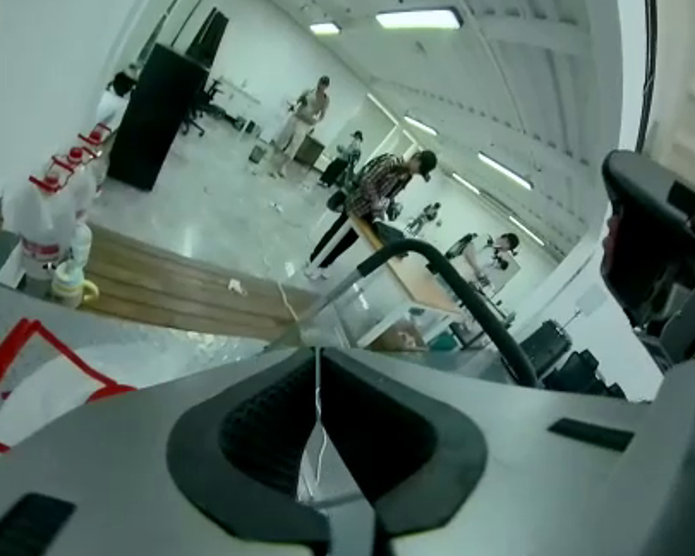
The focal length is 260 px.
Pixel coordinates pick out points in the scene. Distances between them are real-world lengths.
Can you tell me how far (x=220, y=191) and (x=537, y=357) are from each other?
4.988 m

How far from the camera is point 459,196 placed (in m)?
5.528

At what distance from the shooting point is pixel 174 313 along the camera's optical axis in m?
1.056

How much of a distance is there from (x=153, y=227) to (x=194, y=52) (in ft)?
11.681

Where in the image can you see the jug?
[42,213]

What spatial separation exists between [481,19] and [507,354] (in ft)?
8.485

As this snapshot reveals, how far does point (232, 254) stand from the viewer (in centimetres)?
185.5

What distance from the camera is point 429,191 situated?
5.648 meters

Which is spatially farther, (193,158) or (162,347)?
(193,158)

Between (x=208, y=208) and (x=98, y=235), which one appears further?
(x=208, y=208)

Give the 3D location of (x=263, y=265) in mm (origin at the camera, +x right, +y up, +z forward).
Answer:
(-687, 93, 2057)

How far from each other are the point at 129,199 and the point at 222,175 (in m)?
1.402

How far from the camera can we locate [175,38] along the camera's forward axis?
2115 millimetres

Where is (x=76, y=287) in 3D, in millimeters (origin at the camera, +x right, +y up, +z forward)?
(-902, -82, 612)

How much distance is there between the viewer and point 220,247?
5.901 ft

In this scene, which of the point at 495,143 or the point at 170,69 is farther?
the point at 495,143

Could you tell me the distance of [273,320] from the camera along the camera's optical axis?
1.549 metres

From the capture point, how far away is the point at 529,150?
3.045m
